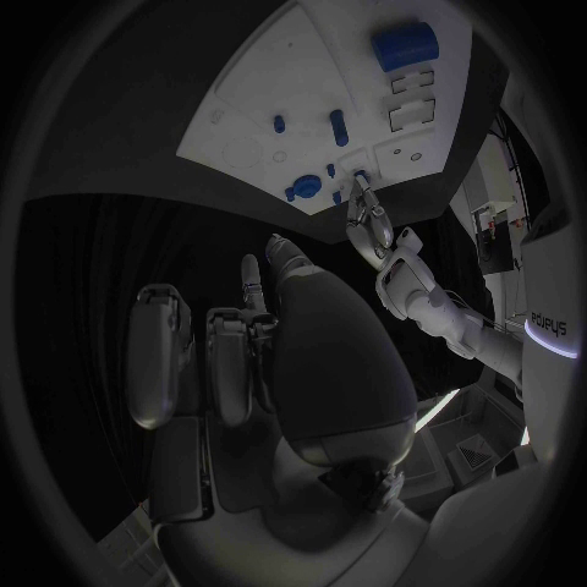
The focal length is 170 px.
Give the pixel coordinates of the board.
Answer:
(243, 87)

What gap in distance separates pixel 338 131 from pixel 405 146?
6.30 inches

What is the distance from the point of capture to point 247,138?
0.191m

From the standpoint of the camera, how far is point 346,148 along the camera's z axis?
0.228 meters

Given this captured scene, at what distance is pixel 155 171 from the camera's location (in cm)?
19.1

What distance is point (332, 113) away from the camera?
151 mm

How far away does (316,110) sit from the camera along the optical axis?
0.149m

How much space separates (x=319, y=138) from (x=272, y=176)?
0.397 ft

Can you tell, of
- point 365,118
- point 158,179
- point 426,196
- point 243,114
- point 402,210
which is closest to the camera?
point 243,114

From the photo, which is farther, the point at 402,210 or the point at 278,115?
the point at 402,210

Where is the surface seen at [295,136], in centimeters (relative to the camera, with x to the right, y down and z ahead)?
(0.8, -17.7, 19.2)

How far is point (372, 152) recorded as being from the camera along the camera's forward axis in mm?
231

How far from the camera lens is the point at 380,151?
221 millimetres

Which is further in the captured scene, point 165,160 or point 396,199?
point 396,199

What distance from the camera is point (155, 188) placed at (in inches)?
8.88

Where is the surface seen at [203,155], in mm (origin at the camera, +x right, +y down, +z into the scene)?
(-133, -169, 198)

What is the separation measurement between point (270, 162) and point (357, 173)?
0.574 feet

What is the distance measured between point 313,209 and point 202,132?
1.160 feet
